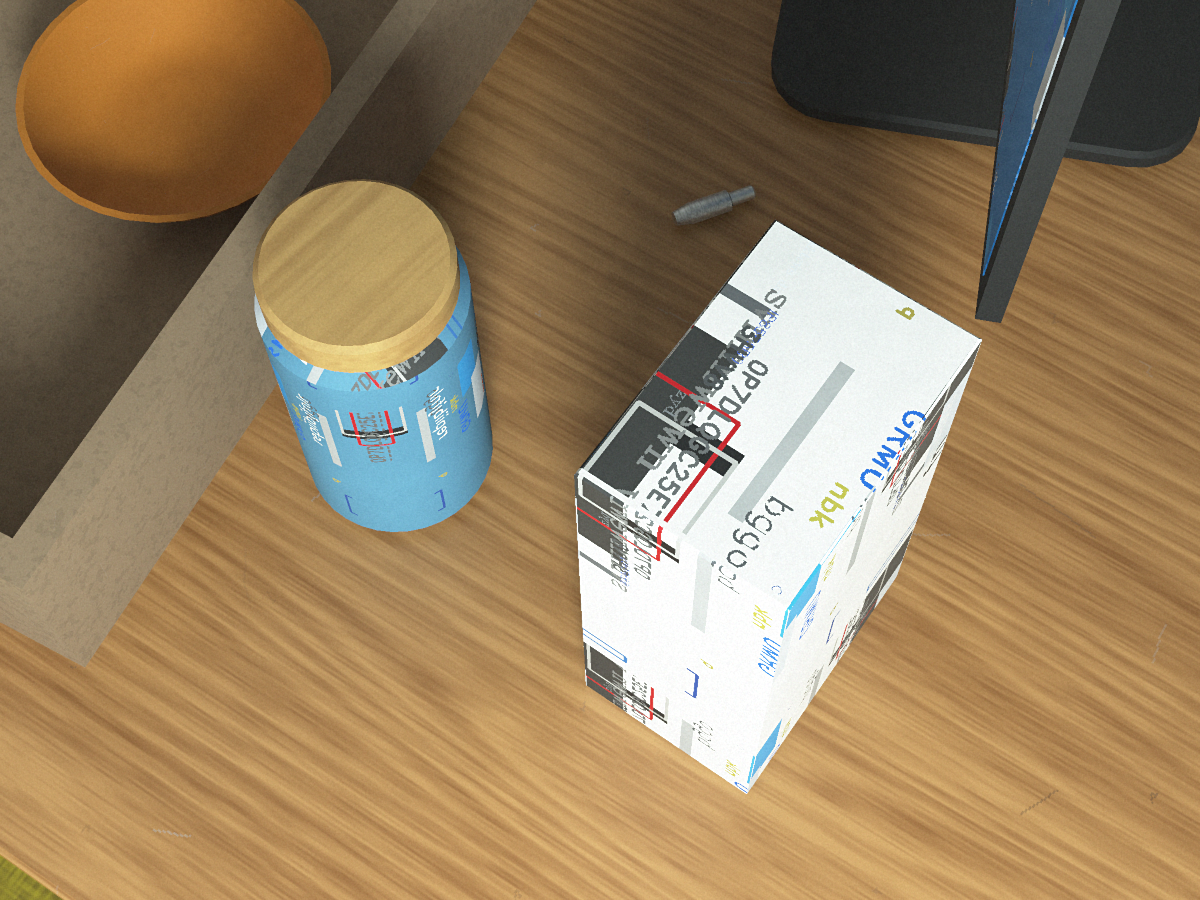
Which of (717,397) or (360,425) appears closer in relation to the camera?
(717,397)

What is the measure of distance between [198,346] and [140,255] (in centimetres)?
11.3

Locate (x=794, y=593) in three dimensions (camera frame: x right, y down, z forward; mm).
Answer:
(49, 36, 467)

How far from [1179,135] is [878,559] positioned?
25.7 centimetres

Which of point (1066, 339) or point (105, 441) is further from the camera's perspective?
point (1066, 339)

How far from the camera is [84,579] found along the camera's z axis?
614 mm

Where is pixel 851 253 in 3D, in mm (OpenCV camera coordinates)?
(97, -76, 713)

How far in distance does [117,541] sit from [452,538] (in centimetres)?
11.7

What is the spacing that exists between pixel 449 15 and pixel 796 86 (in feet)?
0.47

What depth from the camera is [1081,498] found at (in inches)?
26.29

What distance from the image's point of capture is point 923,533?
0.66 metres

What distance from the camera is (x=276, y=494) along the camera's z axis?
67.2 cm

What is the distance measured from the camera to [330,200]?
56.6 centimetres

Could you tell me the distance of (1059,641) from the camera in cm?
64.4

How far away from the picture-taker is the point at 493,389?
0.69 m

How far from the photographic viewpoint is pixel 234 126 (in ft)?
2.41

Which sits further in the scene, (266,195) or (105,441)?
(266,195)
